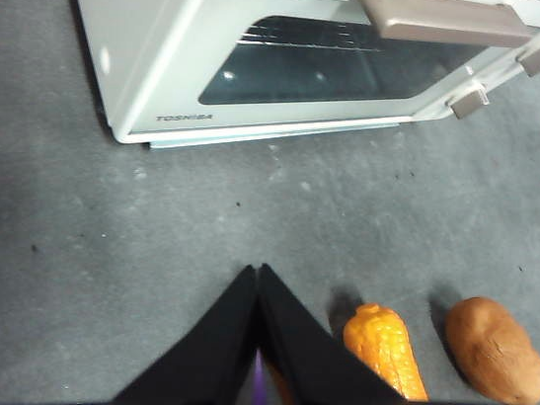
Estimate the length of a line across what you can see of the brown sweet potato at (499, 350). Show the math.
True size ~ 6.1 cm
Edge pixels: (464, 373), (527, 334)
Size in pixels = sqrt((527 - 464)**2 + (373 - 334)**2) = 74 px
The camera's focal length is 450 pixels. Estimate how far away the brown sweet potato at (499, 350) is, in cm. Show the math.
Distance = focal length * true size / size in pixels = 450 * 6.1 / 74 = 37.1 cm
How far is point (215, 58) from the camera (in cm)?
24.6
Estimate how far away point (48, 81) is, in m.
0.325
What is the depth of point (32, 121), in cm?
30.7
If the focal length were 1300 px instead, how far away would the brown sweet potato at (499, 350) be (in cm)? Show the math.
Distance = focal length * true size / size in pixels = 1300 * 6.1 / 74 = 107.2 cm
